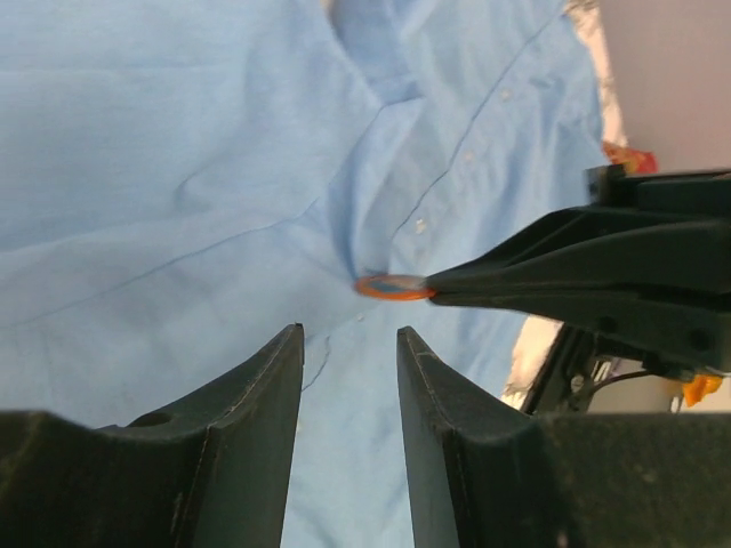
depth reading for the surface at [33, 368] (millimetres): 195
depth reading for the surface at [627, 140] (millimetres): 711
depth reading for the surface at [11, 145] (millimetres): 184
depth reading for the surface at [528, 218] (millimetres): 454
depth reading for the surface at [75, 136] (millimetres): 198
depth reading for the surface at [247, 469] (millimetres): 80
